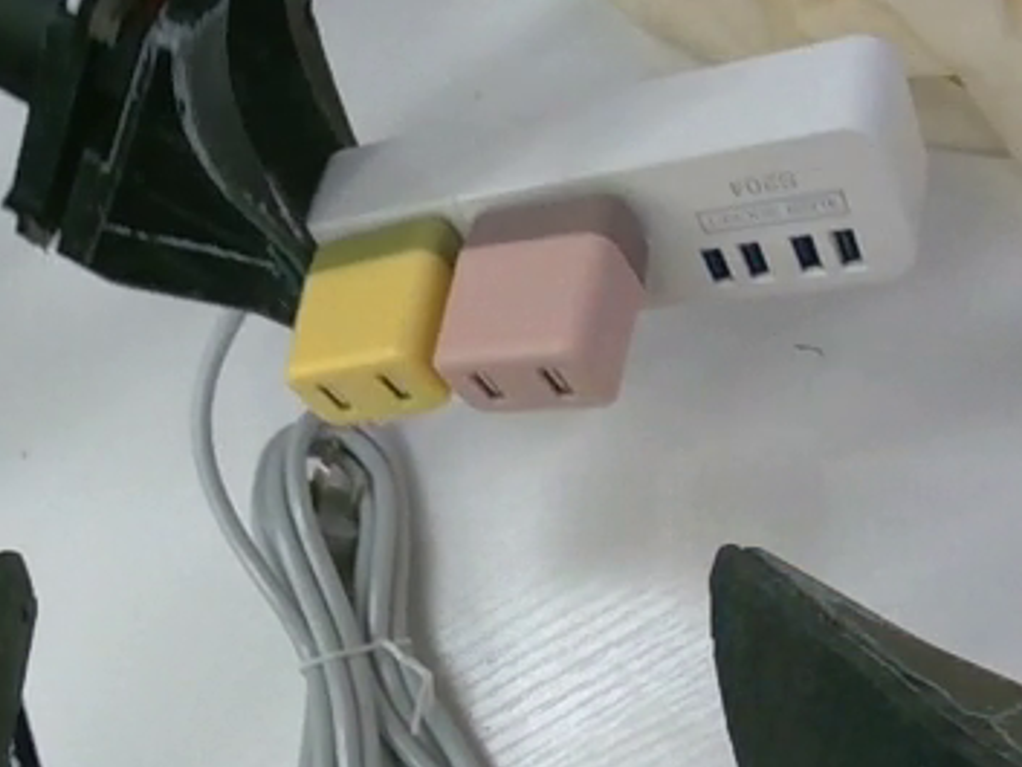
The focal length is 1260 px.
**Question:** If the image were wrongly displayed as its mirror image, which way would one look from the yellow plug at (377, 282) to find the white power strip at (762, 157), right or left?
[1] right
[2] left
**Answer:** 2

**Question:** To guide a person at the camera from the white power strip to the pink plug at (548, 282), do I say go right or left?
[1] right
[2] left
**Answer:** 2

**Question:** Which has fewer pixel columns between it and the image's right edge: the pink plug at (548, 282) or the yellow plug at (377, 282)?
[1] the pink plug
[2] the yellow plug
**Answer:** 1

